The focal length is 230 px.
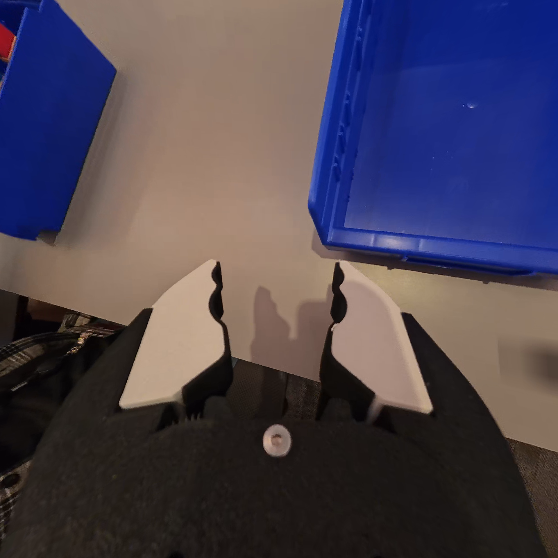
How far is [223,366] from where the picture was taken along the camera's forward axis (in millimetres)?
70

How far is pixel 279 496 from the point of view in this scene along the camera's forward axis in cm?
4.2

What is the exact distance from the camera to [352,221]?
0.237 m

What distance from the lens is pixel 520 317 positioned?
0.634 feet

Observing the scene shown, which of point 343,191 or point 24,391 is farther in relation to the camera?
point 24,391

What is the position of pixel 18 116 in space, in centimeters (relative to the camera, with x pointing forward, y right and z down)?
(27.5, -30.6, -19.0)

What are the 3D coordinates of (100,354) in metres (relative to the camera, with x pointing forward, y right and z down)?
(0.370, -0.283, 0.119)

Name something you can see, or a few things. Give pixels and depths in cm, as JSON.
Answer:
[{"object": "grey table", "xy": [211, 136], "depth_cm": 29.6}, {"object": "empty blue bin", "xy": [332, 193], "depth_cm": 18.3}]

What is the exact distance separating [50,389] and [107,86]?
0.435m

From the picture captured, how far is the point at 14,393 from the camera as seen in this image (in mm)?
298

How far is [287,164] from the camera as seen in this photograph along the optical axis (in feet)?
0.864

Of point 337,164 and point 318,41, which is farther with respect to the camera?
point 318,41

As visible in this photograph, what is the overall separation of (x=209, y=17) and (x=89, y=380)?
0.443 meters

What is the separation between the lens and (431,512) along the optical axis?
4.0 cm

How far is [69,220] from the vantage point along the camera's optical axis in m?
0.368

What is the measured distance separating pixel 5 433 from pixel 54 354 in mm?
116

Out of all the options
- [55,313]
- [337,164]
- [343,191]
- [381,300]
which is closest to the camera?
[381,300]

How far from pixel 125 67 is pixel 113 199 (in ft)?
0.655
